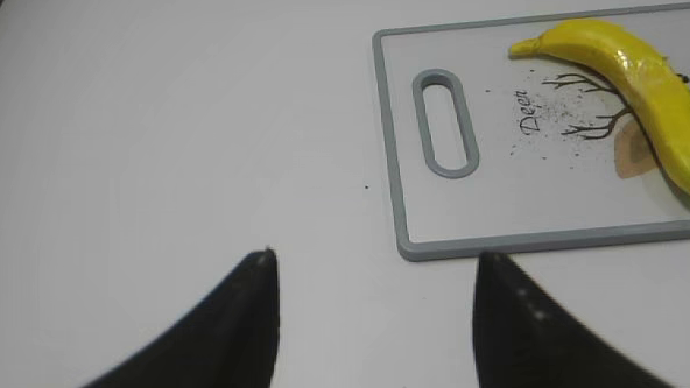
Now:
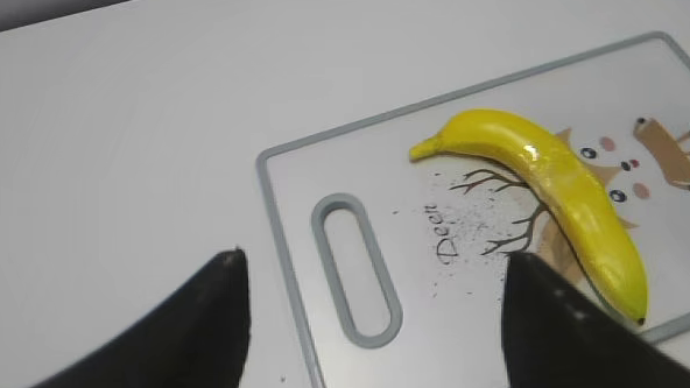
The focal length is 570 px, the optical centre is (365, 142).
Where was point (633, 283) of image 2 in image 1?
out of view
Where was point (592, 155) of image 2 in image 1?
[685, 80]
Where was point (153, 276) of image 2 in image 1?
[273, 100]
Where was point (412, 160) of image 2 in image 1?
[510, 56]
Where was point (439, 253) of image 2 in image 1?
[522, 126]
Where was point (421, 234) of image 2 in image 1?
[508, 110]
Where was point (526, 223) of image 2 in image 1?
[609, 119]
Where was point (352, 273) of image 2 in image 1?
[441, 127]
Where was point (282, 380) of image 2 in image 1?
[366, 187]
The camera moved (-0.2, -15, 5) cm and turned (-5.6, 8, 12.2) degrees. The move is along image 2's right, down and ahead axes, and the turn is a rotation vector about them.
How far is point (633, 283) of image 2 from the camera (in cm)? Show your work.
In image 1: out of view, so can't triangulate
Depth ≈ 34.7 cm
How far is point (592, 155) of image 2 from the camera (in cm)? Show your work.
In image 1: (685, 80)
Lens distortion: small
Corrected for the turn = (685, 80) rotated by (5.6, -8, -12.2) degrees = (568, -27)
Shift in y = -27 - 155 = -182 px
Pixels from centre = -27 - 142 = -169 px
Depth = (focal length * move down - pixels from centre * move ahead) / shift = (570 * (-15) - (-169) * 5) / (-182) = (-8550 - (-845)) / (-182) = -7705 / (-182) = 42.3 cm
